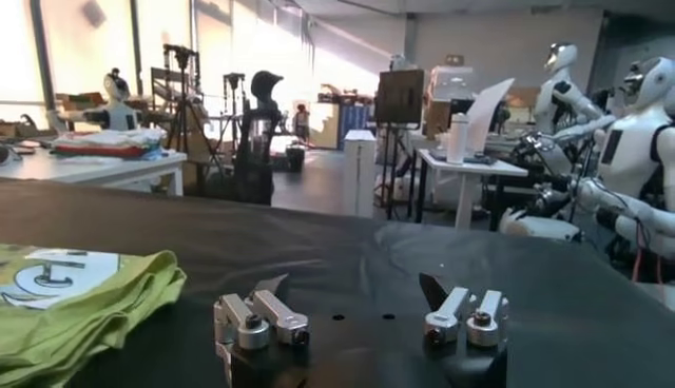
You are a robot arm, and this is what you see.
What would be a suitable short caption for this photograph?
Robotics workshop seen across a dark table
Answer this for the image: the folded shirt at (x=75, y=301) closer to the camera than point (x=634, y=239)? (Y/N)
Y
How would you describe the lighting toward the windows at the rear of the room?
Very bright and overexposed
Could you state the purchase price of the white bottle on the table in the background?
The price of the bottle cannot be determined from the photograph.
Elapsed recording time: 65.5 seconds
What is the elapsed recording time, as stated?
The stated elapsed recording time is 65.5 seconds.
